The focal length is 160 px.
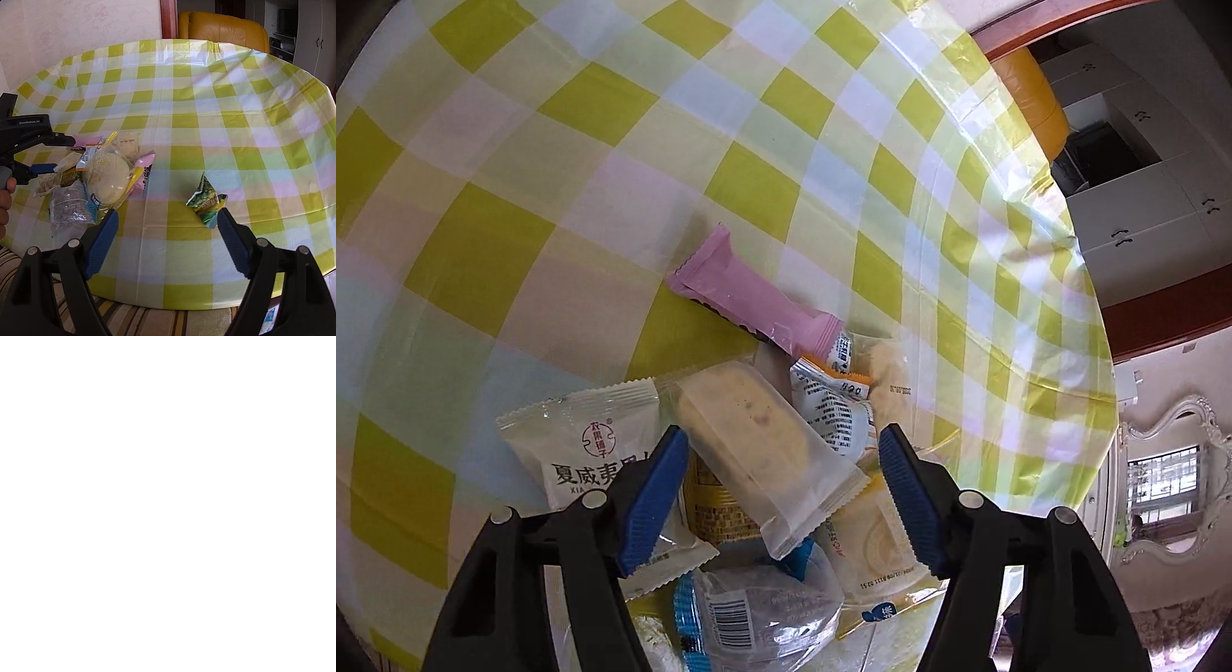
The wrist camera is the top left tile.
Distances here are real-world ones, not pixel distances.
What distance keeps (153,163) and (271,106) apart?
31.1cm

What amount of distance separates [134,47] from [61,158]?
429 millimetres

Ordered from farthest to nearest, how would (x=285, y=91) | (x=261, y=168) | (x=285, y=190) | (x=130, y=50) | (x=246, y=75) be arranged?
(x=130, y=50) > (x=246, y=75) > (x=285, y=91) > (x=261, y=168) > (x=285, y=190)

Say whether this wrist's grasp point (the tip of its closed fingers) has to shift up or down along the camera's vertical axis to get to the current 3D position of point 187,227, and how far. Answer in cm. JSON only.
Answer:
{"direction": "down", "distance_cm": 3.8}

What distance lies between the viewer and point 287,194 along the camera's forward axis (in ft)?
0.679

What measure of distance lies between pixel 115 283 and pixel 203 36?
1.455 m

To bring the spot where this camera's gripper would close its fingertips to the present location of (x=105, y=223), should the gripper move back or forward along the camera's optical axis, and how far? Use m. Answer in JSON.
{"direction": "back", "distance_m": 0.040}

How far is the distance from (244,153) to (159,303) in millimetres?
273

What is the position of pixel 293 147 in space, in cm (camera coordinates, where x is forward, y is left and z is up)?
(25.0, -25.6, 4.3)

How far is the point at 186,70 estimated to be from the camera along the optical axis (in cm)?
43.7

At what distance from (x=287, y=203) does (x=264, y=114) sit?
0.222 meters

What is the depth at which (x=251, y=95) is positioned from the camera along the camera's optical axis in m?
0.345

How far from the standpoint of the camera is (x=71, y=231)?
189mm

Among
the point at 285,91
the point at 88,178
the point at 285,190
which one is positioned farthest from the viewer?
the point at 285,91

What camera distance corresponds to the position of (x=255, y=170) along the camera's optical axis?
0.799 feet

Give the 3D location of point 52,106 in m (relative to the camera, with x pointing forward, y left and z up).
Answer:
(0.395, 0.381, 0.202)

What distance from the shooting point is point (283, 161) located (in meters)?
0.249

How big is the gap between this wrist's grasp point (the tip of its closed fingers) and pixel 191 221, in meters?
0.081

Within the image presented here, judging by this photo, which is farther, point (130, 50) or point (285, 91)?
point (130, 50)

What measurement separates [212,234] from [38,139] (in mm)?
257

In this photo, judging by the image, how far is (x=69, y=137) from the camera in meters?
0.202

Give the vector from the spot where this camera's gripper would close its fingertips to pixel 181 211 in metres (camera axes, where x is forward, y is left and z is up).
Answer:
(0.079, -0.016, -0.020)

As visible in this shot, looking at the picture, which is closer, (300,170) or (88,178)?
(88,178)

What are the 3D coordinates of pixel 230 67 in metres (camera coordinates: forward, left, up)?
(0.393, -0.193, 0.313)

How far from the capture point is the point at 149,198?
8.77 inches

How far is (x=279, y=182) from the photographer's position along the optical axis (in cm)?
22.3

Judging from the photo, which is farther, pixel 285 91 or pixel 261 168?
pixel 285 91
